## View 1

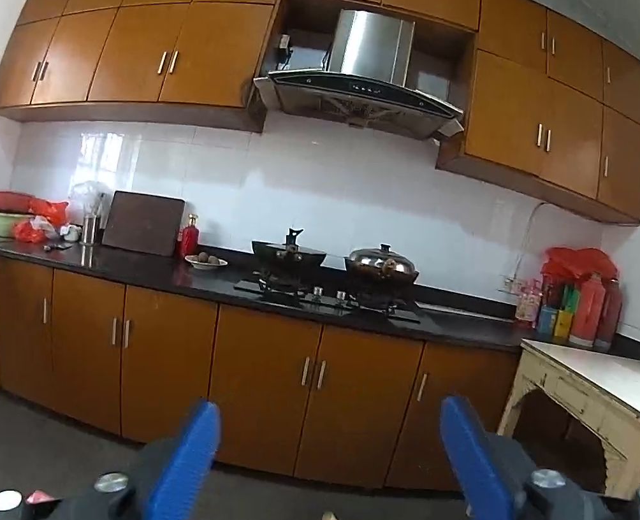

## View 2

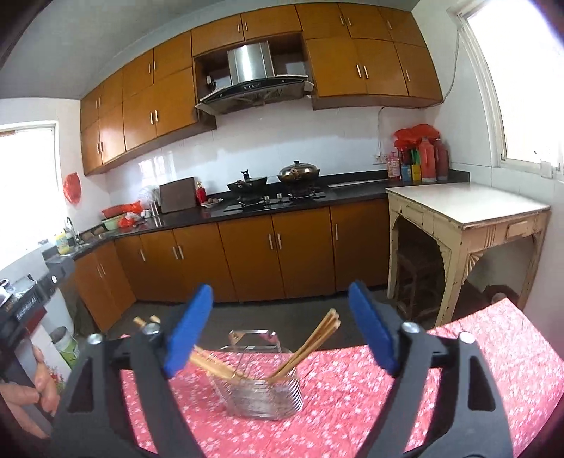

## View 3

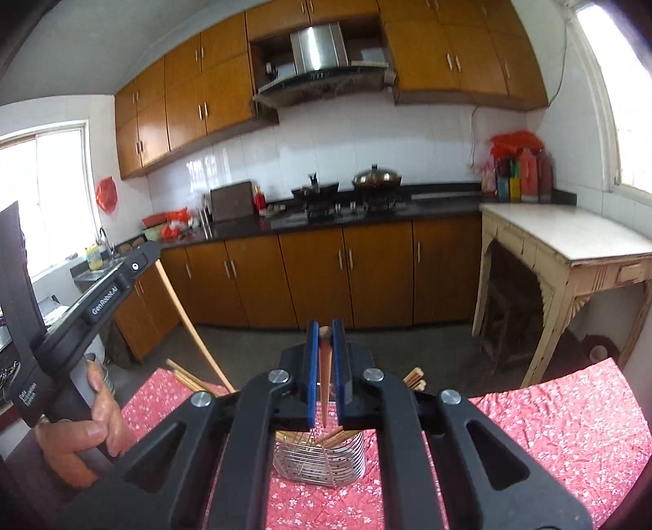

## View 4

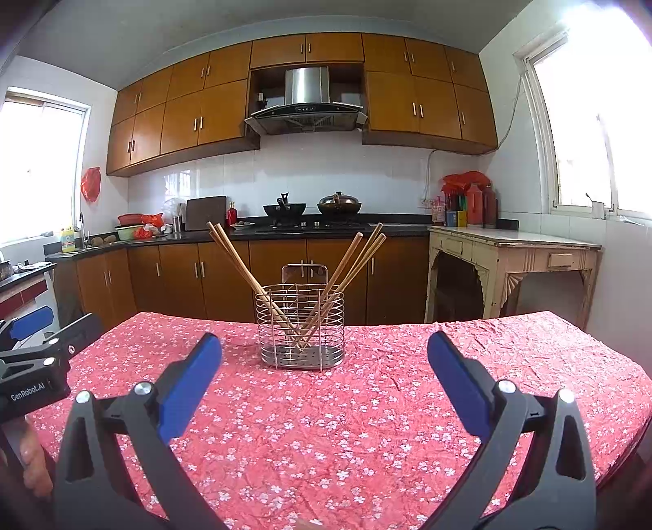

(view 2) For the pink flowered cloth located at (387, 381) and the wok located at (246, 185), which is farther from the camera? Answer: the wok
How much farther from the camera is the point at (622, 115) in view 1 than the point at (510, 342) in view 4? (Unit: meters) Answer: 1.07 m
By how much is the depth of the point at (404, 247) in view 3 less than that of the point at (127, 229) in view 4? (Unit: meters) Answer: 0.48 m
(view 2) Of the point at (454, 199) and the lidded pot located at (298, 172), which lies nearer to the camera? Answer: the point at (454, 199)
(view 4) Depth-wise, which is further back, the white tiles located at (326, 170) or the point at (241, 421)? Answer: the white tiles located at (326, 170)
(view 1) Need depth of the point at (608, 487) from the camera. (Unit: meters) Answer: roughly 0.64 m
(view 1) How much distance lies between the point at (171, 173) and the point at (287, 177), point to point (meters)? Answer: roughly 0.59 m
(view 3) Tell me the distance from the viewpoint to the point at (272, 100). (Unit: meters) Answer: roughly 1.35 m
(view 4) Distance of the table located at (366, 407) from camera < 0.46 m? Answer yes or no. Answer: yes
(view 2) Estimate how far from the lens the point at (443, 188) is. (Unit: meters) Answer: roughly 1.02 m
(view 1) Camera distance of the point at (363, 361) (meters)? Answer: roughly 1.35 m
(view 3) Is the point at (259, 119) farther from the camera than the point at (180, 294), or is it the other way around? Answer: the point at (180, 294)
